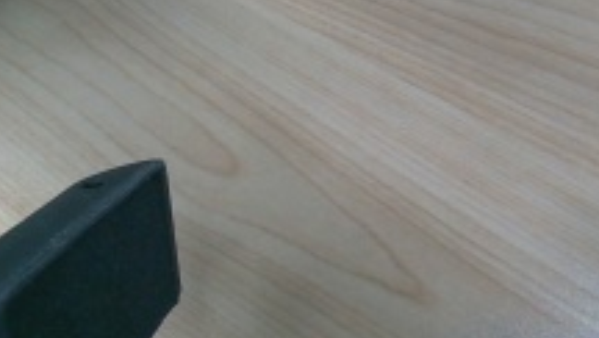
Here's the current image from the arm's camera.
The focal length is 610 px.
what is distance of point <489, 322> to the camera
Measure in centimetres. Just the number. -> 16.6
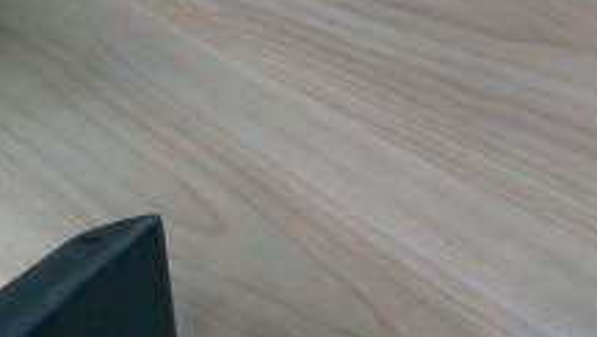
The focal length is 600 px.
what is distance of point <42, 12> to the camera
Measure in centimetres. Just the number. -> 28.3
